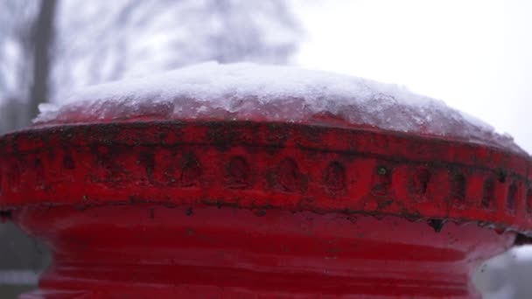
(1) How far into the scene is the snow cap @ (272, 100), counting from the camera? No need to be exact.
Solution: 917 millimetres
(2) Give me a length estimate for the snow cap @ (272, 100). No need to be exact.
Solution: 450 millimetres
